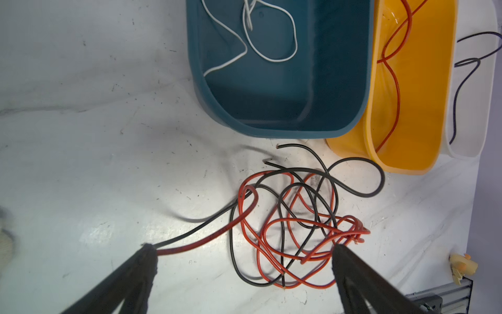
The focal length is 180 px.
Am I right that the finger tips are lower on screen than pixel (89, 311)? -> no
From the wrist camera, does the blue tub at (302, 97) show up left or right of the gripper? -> right
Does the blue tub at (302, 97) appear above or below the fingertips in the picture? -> above
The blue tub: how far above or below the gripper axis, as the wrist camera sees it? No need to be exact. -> up by 5cm
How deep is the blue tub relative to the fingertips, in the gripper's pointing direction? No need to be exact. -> 15cm
